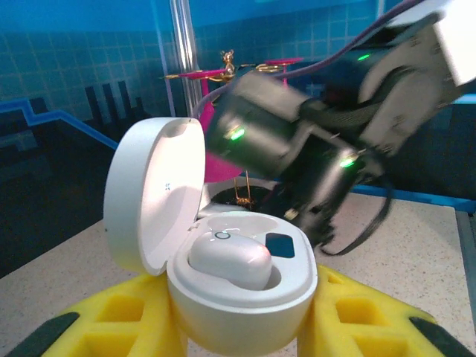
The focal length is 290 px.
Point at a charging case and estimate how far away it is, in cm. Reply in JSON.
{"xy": [154, 185], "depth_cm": 8.1}
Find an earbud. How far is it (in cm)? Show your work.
Pixel: (236, 258)
Endpoints: (193, 242), (270, 272)
Size in the image = sqrt((270 - 193)^2 + (272 - 242)^2) = 83 px
True size ≈ 2.0 cm
Distance from the camera = focal length * true size / size in the image = 290 * 2.0 / 83 = 7.0 cm
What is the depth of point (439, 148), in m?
0.613
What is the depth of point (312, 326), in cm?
6.3
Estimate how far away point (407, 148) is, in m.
0.645
